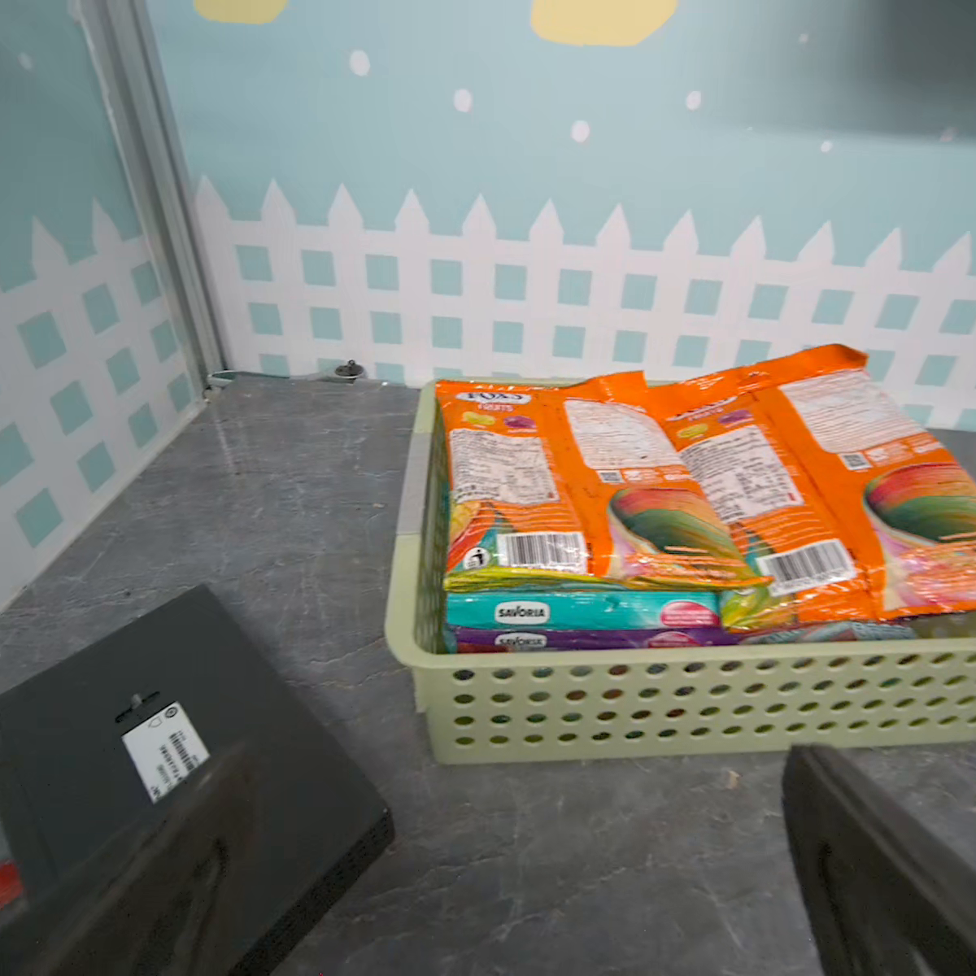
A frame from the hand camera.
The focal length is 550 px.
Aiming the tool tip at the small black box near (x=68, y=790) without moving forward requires 17 centimeters to the left and 10 centimeters down.
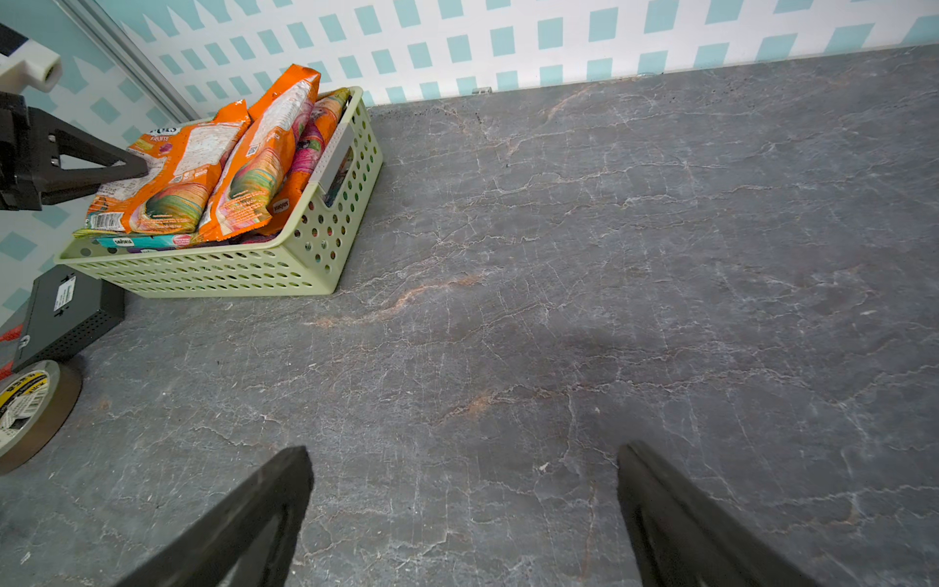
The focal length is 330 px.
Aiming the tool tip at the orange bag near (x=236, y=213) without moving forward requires 19 centimeters to the left and 1 centimeter up.
